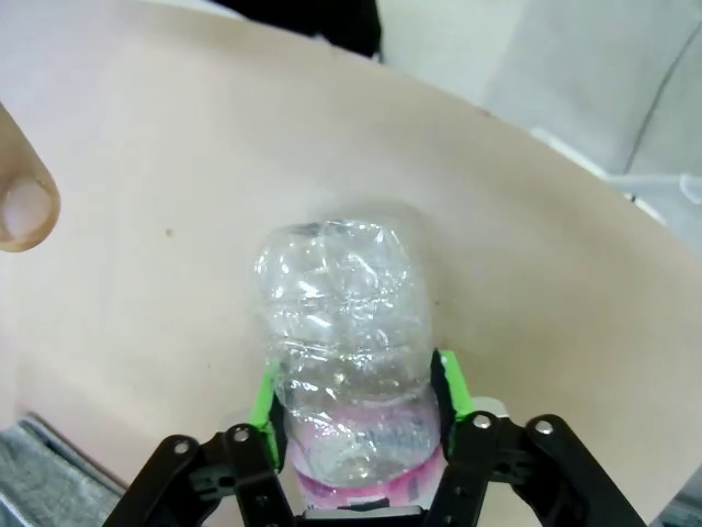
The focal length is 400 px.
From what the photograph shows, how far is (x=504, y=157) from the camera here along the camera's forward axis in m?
0.137

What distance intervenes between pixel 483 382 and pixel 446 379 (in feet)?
0.148

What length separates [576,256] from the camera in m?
0.139

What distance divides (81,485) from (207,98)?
0.238 m

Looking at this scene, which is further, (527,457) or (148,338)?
(148,338)

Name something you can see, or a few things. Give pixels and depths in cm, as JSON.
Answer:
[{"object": "bottle", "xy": [346, 318], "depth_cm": 13.0}]

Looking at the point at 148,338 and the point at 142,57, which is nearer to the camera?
the point at 142,57

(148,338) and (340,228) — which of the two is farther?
(148,338)

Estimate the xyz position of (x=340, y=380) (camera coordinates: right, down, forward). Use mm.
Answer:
(-2, 35, 129)

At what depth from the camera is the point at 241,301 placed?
0.165 m

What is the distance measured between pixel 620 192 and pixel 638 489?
15.8 centimetres

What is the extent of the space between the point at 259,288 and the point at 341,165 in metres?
0.055

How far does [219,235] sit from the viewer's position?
161mm

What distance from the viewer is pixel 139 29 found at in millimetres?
148

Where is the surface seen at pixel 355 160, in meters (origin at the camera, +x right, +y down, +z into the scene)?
(0.003, -0.042, 0.146)

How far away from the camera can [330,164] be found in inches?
5.81

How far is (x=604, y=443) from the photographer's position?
0.151m

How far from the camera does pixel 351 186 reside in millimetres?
148
